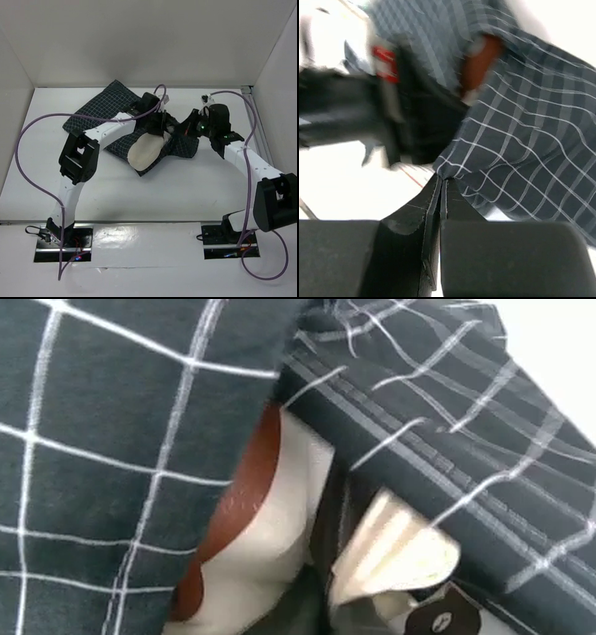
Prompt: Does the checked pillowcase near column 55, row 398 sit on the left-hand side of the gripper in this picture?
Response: yes

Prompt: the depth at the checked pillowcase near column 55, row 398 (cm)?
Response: 7.9 cm

